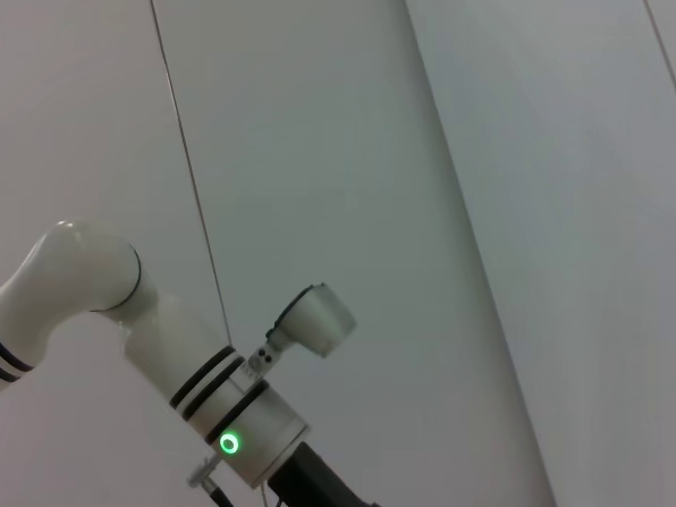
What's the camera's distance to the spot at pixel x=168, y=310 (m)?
It's about 0.549 metres away.
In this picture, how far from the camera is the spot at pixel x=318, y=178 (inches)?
About 40.3 inches.
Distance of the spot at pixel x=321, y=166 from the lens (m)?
Maybe 1.029 metres.
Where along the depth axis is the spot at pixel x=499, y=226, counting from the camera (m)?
Looks like 1.017 metres.
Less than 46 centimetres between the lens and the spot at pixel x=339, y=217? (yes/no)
no
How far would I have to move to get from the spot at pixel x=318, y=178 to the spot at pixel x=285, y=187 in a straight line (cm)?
About 5.3 centimetres.
